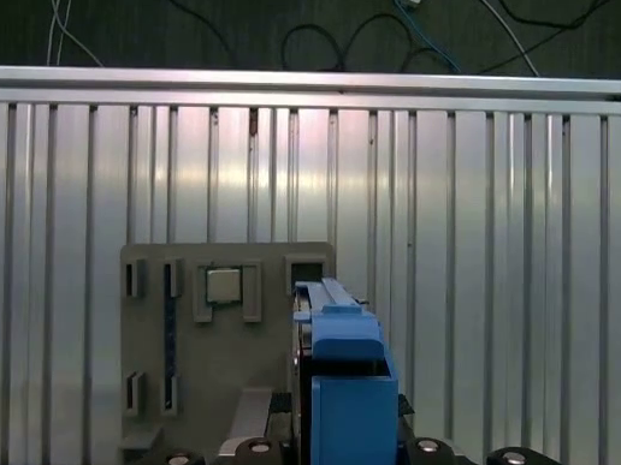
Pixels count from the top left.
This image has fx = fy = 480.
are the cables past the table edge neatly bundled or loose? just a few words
loose and scattered

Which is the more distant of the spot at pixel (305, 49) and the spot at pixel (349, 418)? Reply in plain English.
Comparing how far the spot at pixel (305, 49) and the spot at pixel (349, 418) are from the camera, the farther is the spot at pixel (305, 49).

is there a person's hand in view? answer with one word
no

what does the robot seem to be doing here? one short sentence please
it seems to be handling a blue part next to a grey fixture on a metal table.

